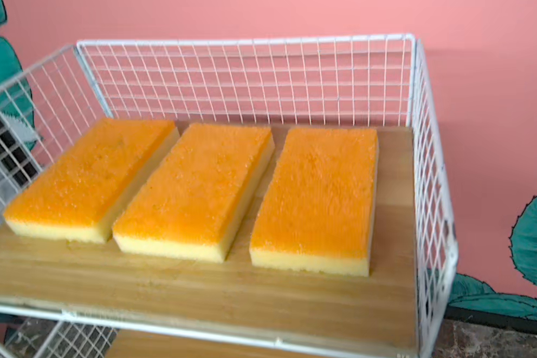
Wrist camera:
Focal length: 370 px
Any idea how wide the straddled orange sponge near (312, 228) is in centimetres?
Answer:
6.8 cm
